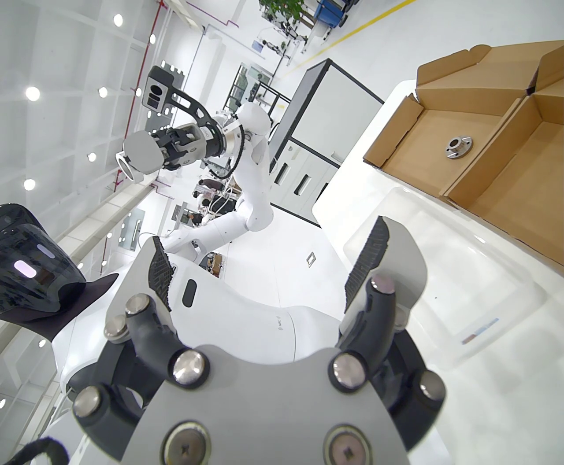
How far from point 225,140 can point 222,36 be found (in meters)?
6.356

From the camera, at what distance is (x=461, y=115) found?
46.4 centimetres

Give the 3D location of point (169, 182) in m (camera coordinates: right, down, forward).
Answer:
(-2.713, -1.215, 5.743)

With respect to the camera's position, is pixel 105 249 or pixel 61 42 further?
pixel 105 249

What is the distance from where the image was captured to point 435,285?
39.4 centimetres

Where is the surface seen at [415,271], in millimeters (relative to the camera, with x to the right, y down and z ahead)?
(54, 16, 76)

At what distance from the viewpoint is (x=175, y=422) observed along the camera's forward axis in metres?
0.046

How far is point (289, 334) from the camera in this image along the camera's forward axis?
0.488 meters

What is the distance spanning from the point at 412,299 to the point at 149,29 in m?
6.594

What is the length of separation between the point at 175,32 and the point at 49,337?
6.680m

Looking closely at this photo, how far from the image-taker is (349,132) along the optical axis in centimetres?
102.6

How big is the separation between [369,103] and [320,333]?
1.050m

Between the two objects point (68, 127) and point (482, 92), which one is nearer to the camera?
point (482, 92)

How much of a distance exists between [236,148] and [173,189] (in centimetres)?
603.2

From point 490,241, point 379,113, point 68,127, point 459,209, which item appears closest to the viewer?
point 490,241

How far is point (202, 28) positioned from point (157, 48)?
1.203 meters

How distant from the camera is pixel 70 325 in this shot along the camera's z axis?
362mm

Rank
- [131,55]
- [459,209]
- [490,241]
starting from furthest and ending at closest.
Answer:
[131,55] > [459,209] > [490,241]

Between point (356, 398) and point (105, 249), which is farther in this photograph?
point (105, 249)

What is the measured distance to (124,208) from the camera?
17.322ft

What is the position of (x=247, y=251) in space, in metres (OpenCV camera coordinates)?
(-0.515, 0.551, 4.848)

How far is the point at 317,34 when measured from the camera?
443.8cm

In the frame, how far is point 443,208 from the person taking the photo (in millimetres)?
428
